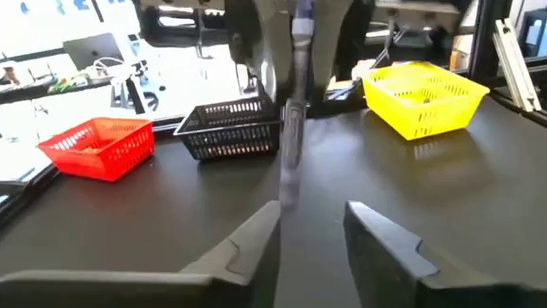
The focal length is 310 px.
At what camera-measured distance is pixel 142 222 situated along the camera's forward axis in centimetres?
34.8

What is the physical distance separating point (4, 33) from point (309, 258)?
11.731 ft

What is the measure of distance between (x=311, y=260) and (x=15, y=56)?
355.4cm

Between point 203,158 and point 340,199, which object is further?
point 203,158

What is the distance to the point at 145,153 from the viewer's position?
0.486 m

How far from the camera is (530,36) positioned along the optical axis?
7.814 ft

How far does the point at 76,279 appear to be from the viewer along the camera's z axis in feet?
0.117

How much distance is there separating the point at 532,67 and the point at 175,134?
603mm

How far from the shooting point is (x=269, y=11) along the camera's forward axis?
135 millimetres

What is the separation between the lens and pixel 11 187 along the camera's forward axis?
42.2cm

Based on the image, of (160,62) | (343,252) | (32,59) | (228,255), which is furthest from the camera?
(32,59)

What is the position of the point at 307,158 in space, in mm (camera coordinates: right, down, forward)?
(46, 6, 413)

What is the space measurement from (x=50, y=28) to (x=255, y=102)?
3241 millimetres

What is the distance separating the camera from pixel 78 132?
529 mm

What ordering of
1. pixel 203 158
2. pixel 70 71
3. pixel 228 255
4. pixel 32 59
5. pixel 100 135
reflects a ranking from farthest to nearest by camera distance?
pixel 32 59 > pixel 70 71 > pixel 100 135 > pixel 203 158 > pixel 228 255

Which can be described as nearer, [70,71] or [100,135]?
[100,135]

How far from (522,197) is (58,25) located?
3.610m

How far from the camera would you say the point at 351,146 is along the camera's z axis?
42.3cm

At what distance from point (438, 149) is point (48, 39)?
138.08 inches

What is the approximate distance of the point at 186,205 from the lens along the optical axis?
36.3 centimetres

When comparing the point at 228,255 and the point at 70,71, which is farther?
the point at 70,71

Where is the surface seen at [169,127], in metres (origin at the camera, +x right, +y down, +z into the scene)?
(-0.194, -0.050, 0.569)

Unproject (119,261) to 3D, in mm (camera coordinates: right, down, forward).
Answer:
(-153, 106, 298)
